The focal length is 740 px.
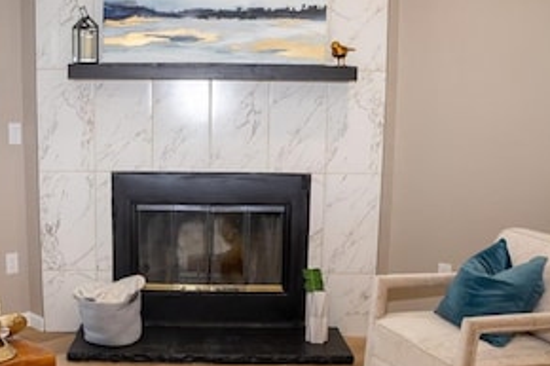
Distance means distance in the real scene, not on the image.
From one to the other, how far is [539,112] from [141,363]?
2.48 meters

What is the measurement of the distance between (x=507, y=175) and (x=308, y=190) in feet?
3.51

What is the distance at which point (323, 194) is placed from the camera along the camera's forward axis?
14.6 ft

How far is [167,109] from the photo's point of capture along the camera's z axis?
4.31m

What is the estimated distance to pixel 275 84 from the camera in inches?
172

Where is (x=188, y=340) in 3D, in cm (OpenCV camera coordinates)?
(-49, 90, 415)

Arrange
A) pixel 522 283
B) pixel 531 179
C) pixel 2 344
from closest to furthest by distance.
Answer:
pixel 2 344 < pixel 522 283 < pixel 531 179

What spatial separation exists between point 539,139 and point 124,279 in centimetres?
237

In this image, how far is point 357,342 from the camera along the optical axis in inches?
178

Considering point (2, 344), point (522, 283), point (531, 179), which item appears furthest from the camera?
point (531, 179)

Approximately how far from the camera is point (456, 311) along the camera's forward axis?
10.8ft

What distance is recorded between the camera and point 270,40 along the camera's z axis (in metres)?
4.28

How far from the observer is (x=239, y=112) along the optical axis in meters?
4.35

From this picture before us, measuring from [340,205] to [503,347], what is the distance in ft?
5.11

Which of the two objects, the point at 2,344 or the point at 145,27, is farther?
the point at 145,27

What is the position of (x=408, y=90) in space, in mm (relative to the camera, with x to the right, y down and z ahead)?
(764, -535, 4584)

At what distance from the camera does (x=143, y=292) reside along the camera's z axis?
14.3 ft

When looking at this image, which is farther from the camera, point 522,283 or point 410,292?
point 410,292

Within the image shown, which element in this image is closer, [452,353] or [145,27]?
[452,353]

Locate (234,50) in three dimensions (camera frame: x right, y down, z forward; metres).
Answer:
(-0.24, -0.74, 4.26)

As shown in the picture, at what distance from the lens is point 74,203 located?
4309mm

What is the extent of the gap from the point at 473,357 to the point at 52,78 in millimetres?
2763

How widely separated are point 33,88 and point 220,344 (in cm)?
186
